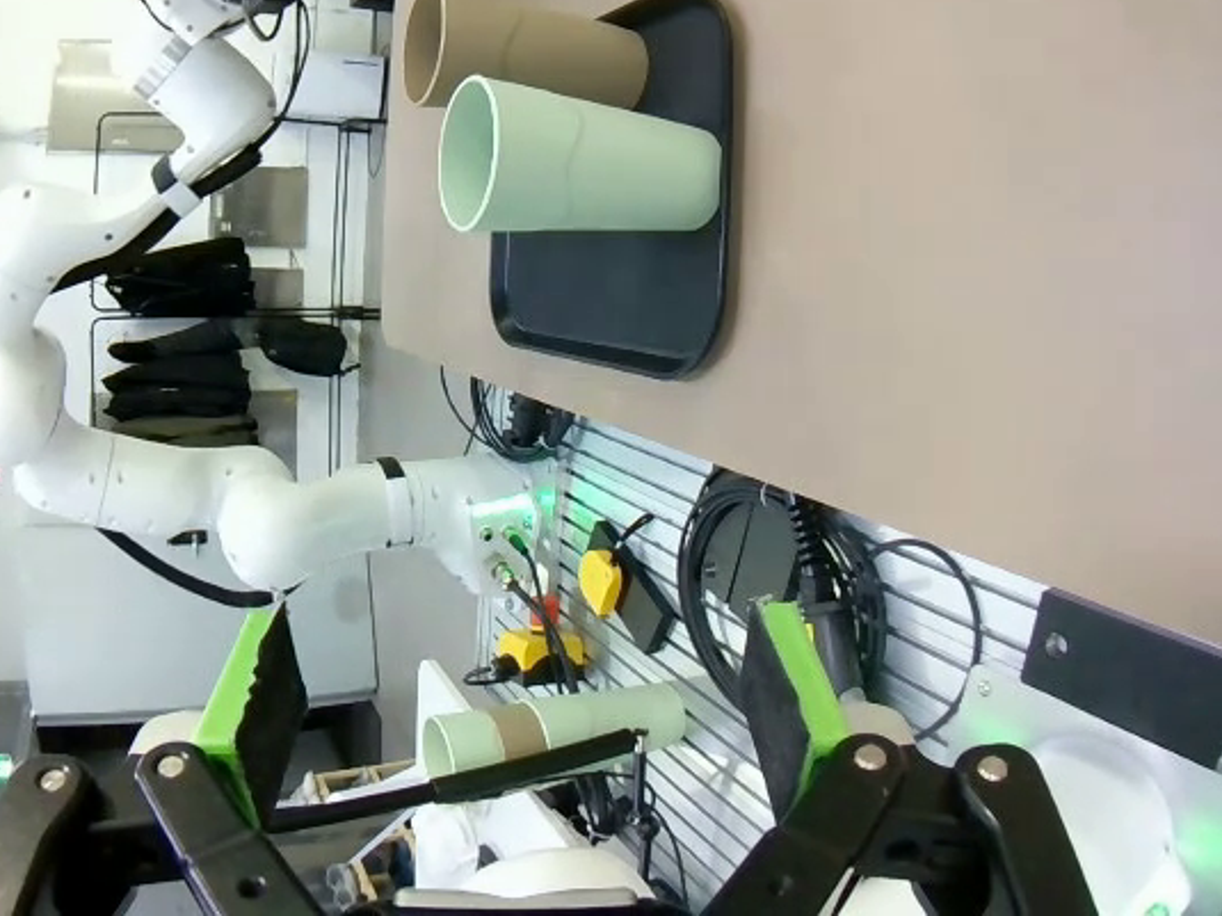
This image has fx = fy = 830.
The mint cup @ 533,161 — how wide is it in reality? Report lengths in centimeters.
about 7 centimeters
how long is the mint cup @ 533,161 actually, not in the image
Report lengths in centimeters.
about 17 centimeters
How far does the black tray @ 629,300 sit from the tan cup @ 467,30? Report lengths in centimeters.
about 22 centimeters
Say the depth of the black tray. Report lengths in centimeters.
about 59 centimeters
